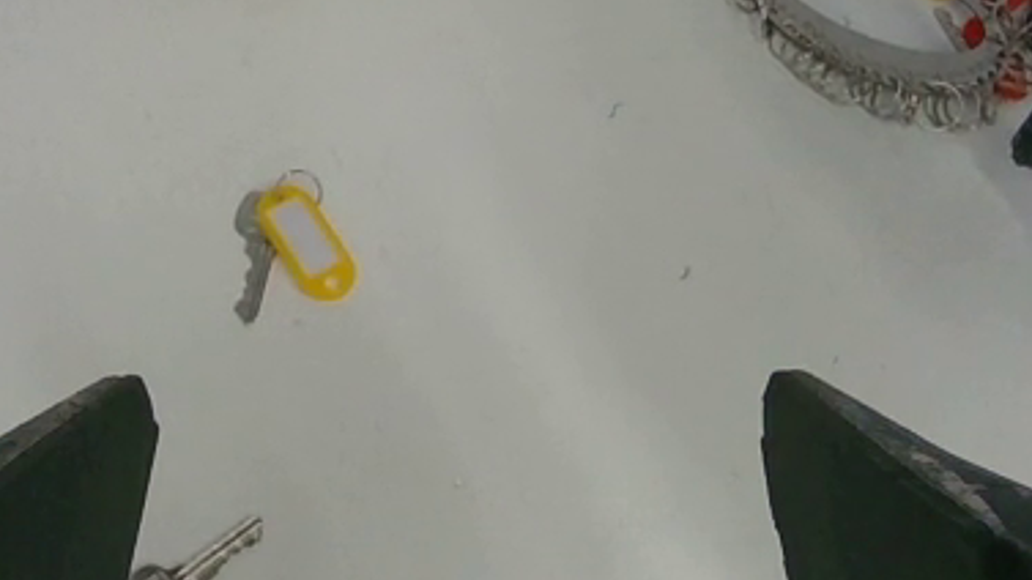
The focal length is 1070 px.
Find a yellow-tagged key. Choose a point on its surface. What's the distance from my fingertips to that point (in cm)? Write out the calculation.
Where the fingertips would meet: at (451, 393), depth ≈ 14.9 cm
Yellow-tagged key: at (316, 255), depth ≈ 39.1 cm
Ahead = object depth − fingertip depth = 39.1 − 14.9 = 24.2 cm
Right of the fingertips ≈ -5.3 cm
Down from the fingertips ≈ -1.9 cm
Total distance = √(ahead² + right² + down²) = √(24.2² + (-5.3)² + (-1.9)²) = 24.8 cm
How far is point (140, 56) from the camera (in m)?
0.41
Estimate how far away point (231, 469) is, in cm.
35.4
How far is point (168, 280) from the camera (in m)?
0.38
